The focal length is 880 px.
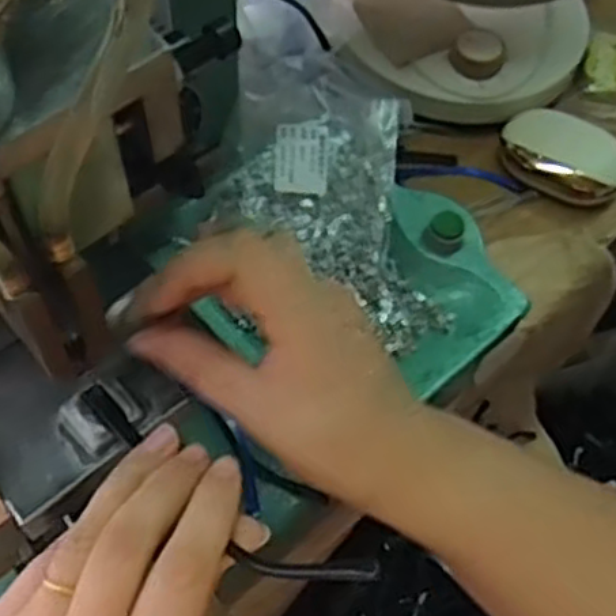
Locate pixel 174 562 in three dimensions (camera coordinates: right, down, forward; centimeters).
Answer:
(-4.1, 7.6, 27.7)

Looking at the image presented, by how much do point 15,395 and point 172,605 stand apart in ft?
0.367

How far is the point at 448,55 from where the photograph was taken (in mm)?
622

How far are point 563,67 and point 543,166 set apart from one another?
0.288 feet

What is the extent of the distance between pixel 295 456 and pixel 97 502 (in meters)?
0.069

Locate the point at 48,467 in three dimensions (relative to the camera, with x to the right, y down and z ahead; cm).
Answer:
(-9.5, 5.7, 32.6)

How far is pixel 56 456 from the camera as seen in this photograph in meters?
0.328

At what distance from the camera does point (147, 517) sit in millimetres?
285

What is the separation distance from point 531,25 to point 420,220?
22.9cm

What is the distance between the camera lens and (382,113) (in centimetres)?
54.4

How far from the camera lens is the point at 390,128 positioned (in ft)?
1.771

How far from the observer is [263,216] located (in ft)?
1.654

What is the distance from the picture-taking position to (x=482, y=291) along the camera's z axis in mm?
506

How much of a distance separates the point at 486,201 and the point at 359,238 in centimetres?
16.2

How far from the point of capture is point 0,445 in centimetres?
33.1

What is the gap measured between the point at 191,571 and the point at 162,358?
0.238 ft

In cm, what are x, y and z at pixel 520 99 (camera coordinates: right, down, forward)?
(15.0, -14.9, 61.7)

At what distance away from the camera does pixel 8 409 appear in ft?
1.105
